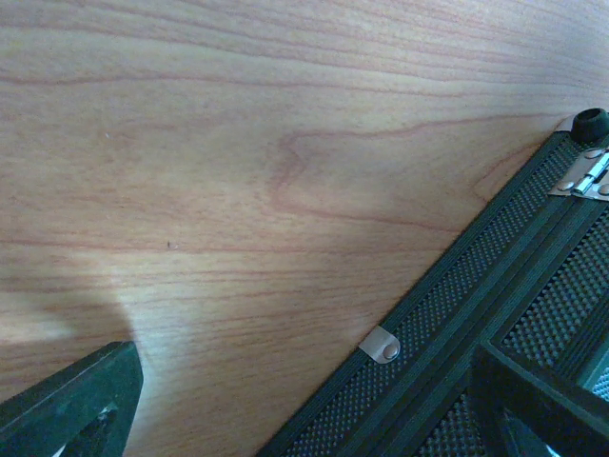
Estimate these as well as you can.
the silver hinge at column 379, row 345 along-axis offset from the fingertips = 0.031 m
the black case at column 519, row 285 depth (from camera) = 0.124 m
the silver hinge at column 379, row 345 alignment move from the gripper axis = Right: 0.027 m and down: 0.021 m
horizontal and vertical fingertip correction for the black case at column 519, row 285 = Right: 0.072 m and up: 0.003 m
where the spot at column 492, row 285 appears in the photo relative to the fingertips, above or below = Above
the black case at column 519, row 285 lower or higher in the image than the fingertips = Higher
